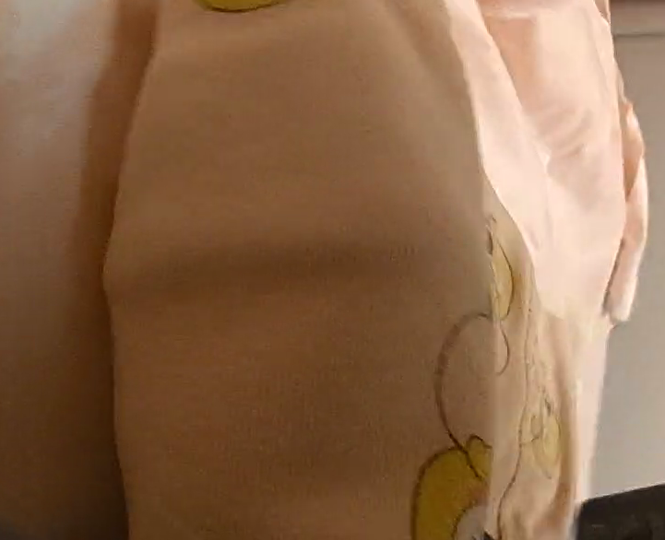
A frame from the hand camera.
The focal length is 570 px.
How far is the surface at (192, 155) from me, looking through this camera? ~2.7 in
Find the distance between the peach garment located at (287, 390) and the camera. ~2.4 in
Quick sanity check: the surface at (243, 275) more than 1 in out from the camera? Yes
does the surface at (635, 366) sit closer to the lens than the surface at (86, 305) does No
Give me the depth of the surface at (372, 409). ~2.5 in
Estimate the camera's range to the surface at (237, 299). ~2.5 in
Give me the direct distance from the peach garment located at (287, 390) to the surface at (372, 409). ~0.4 in
Is the surface at (234, 36) more distant from the camera than 1 in? Yes
